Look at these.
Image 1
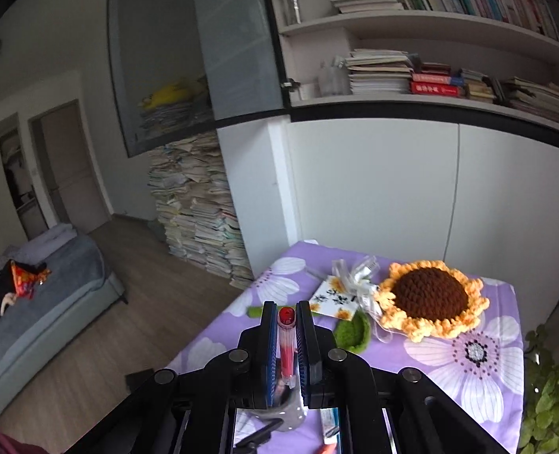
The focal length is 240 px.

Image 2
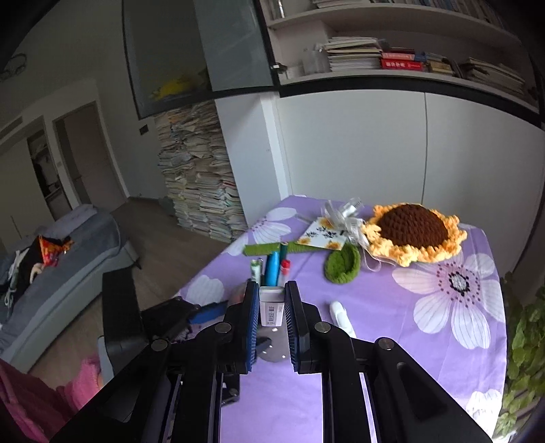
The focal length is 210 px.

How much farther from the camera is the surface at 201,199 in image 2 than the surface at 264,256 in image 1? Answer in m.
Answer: 0.351
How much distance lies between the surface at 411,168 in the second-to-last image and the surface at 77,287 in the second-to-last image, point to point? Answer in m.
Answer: 1.656
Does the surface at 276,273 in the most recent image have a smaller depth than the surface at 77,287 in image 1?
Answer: Yep
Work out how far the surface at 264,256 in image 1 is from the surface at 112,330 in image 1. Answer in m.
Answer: 1.061
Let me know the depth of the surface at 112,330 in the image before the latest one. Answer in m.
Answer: 1.100
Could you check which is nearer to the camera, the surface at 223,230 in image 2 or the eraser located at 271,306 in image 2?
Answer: eraser located at 271,306 in image 2
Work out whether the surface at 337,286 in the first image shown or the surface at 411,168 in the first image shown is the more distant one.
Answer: surface at 411,168 in the first image shown
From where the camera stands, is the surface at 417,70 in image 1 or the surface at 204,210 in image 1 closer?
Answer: surface at 417,70 in image 1
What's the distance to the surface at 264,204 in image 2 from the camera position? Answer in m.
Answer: 0.920
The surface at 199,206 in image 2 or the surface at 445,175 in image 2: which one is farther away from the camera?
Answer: surface at 199,206 in image 2
